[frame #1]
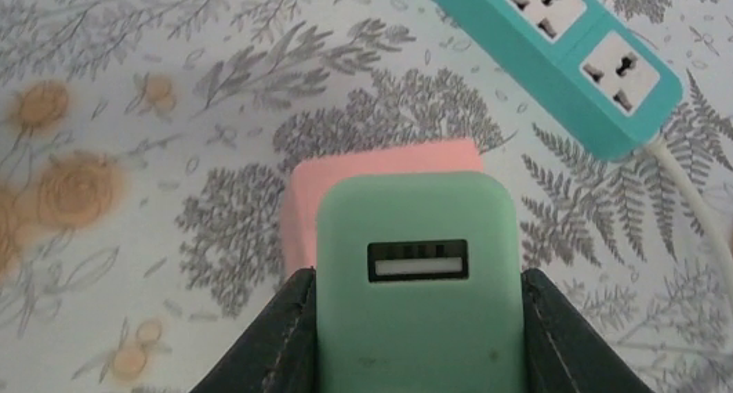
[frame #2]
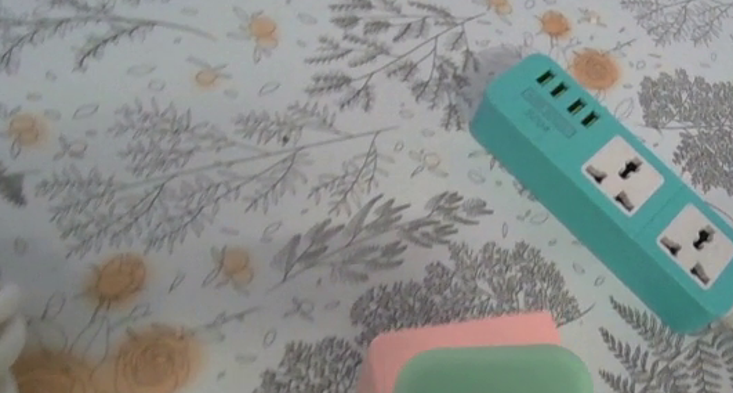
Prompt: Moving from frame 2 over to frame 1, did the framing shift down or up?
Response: Down

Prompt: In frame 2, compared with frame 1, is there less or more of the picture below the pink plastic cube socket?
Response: Less

